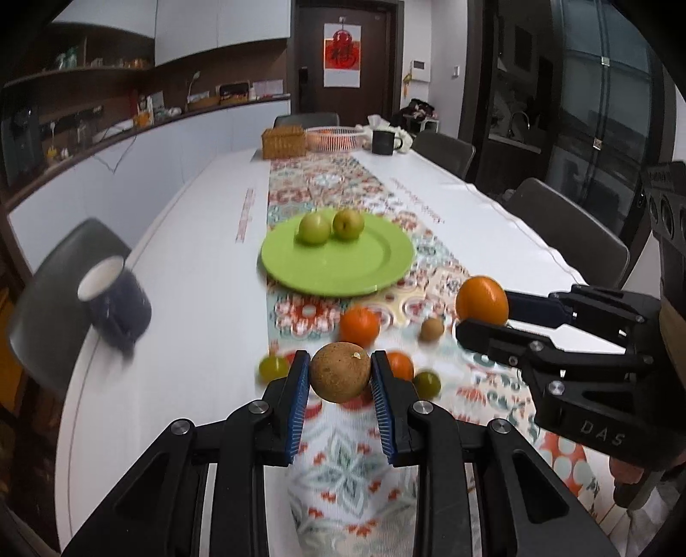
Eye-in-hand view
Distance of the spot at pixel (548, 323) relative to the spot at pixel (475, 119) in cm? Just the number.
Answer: 206.4
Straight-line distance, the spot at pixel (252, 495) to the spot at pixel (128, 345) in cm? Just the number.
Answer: 28.5
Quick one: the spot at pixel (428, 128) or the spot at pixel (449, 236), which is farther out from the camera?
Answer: spot at pixel (428, 128)
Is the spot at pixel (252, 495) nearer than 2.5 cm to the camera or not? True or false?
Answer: False.
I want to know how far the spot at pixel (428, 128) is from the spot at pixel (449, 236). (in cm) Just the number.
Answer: 194.9
